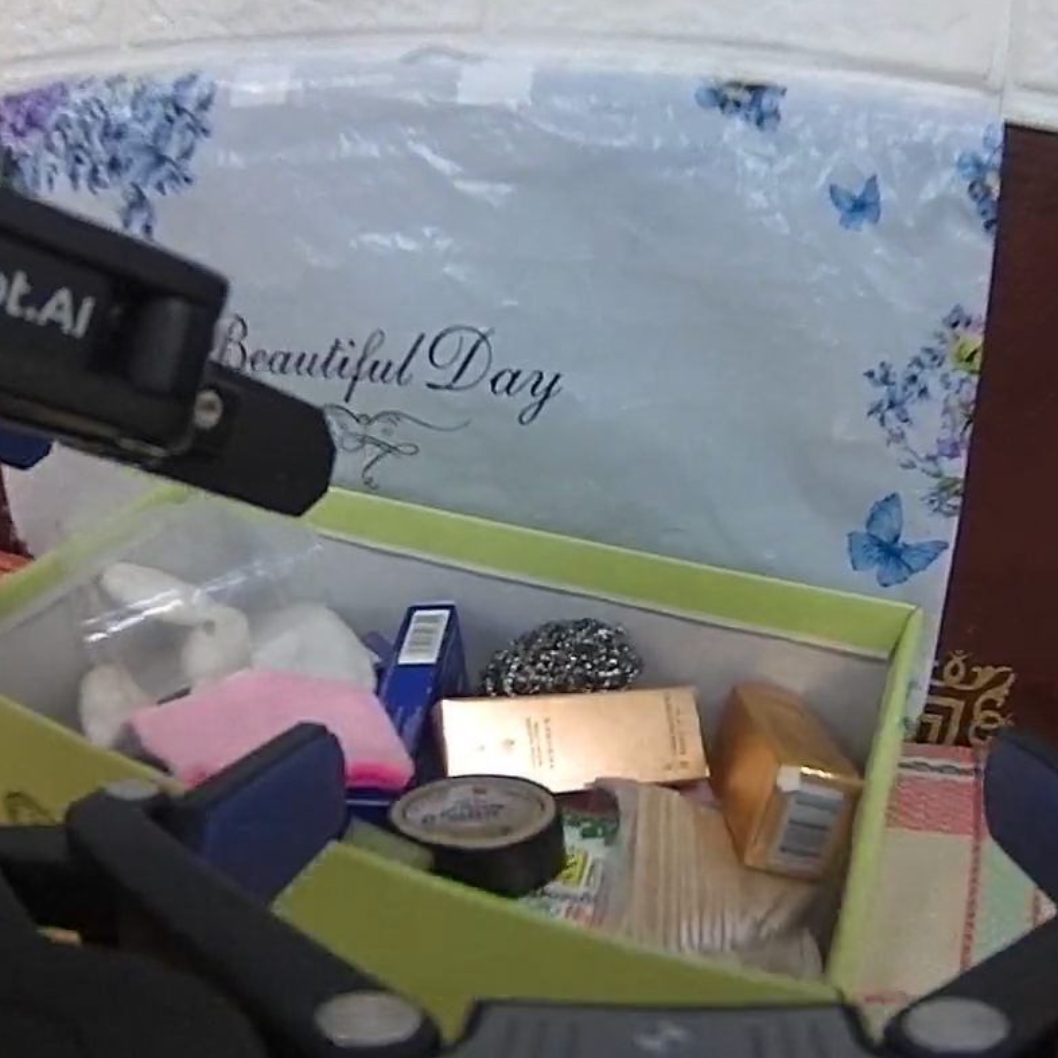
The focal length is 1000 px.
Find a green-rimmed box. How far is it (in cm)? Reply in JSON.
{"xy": [525, 917], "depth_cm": 18.3}
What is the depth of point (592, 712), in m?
0.292
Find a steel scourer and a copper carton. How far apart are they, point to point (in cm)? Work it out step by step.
Steel scourer: pixel (561, 654), depth ≈ 32.0 cm
Copper carton: pixel (572, 731), depth ≈ 28.7 cm
Gap across the image ≈ 1.9 cm
Depth gap = 32.0 − 28.7 = 3.3 cm
Distance = √(gap across the image² + depth gap²) = √(1.9² + 3.3²) = 3.8 cm
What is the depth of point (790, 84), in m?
0.336
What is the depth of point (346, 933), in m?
0.206
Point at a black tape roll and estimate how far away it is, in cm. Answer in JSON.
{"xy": [481, 829], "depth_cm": 23.0}
